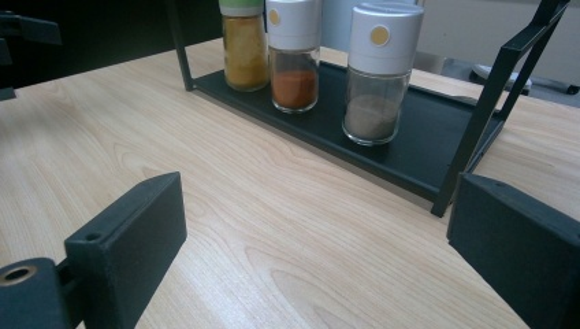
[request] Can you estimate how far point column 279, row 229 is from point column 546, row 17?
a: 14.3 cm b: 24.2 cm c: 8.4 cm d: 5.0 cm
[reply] b: 24.2 cm
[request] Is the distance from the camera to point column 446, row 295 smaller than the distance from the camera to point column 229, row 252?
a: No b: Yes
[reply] b: Yes
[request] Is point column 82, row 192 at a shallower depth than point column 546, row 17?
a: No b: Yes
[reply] a: No
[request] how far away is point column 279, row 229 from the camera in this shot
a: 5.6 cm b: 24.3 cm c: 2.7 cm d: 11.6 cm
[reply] b: 24.3 cm
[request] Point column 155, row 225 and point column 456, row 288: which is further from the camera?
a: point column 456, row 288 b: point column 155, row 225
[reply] a: point column 456, row 288
